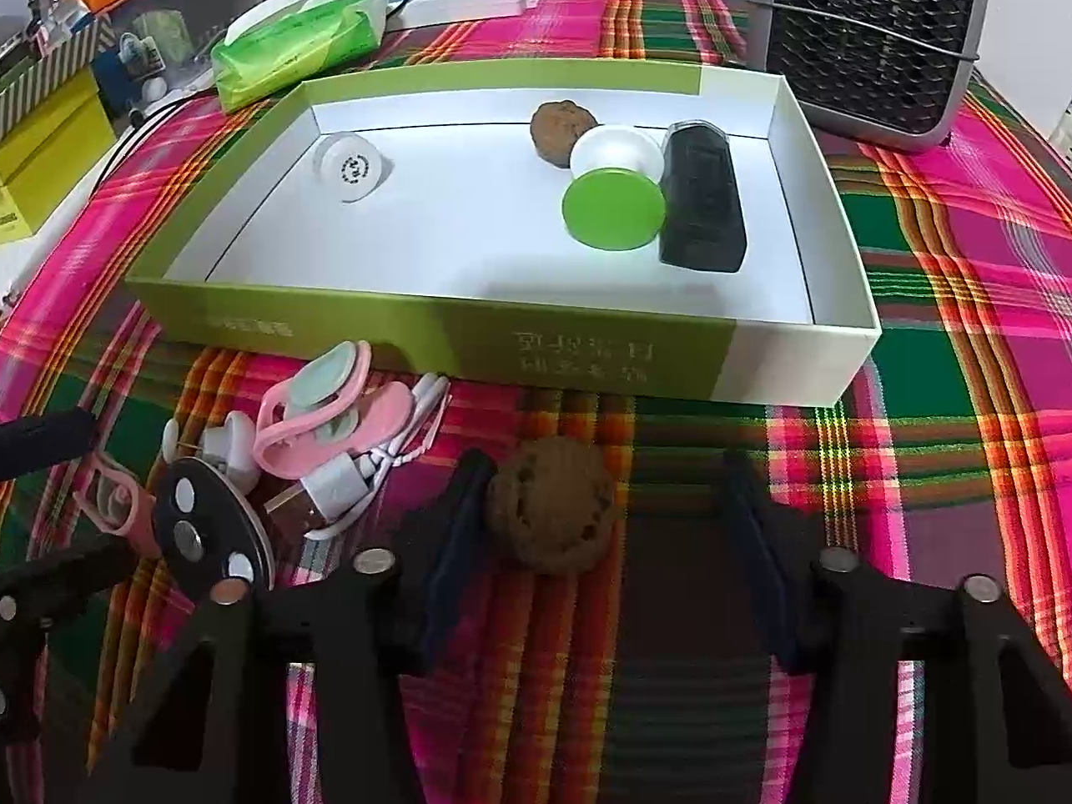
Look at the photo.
Query: I'm about to grab the brown fuzzy ball located at x=550, y=500. How wide is it? Tell me briefly.
Result: My estimate is 2.8 cm.
Query: The green box located at x=253, y=233 or the brown fuzzy ball located at x=550, y=500, which one's closer? Tell me briefly.
Result: The closer one is the brown fuzzy ball.
Query: Can you estimate how far the brown fuzzy ball located at x=550, y=500 is from the green box located at x=253, y=233? Tell me briefly.
Result: Looks like 18.5 cm.
